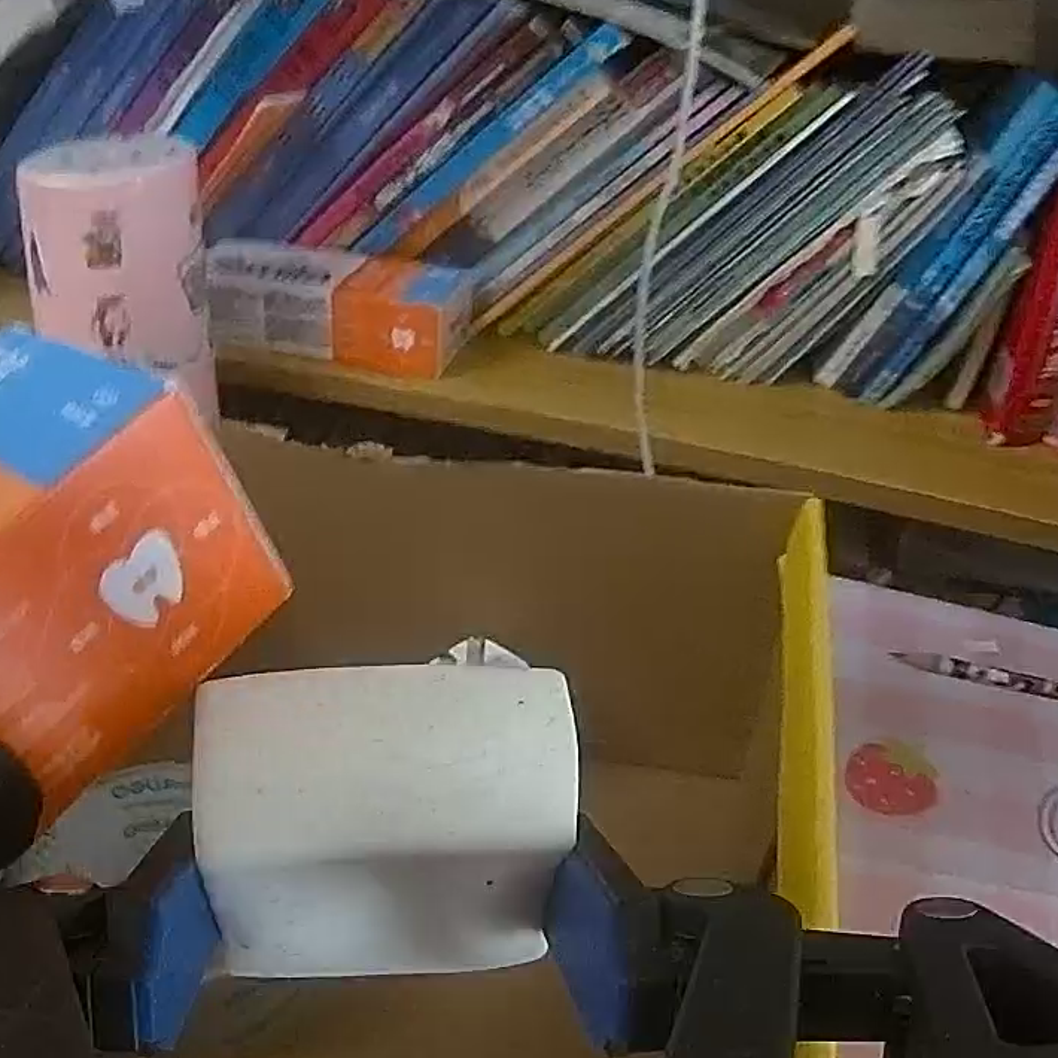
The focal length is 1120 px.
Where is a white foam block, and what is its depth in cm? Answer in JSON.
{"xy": [383, 815], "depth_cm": 13.0}
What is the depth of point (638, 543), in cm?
33.5
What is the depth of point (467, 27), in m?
0.502
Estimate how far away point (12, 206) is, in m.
0.659
